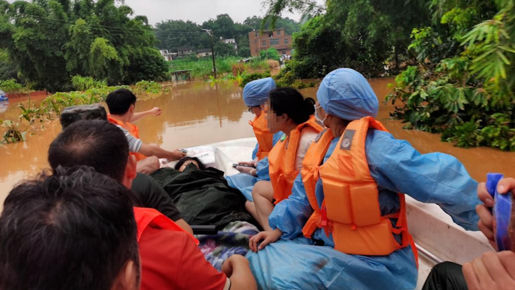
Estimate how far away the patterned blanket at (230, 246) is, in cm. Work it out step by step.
Edges: (205, 258), (256, 226)
Actual size: about 34.1 cm
Size in the image = sqrt((256 - 205)^2 + (258 - 226)^2) = 60 px
Focal length: about 350 px
Depth = focal length * actual size / size in the image = 350 * 34.1 / 60 = 198.9 cm
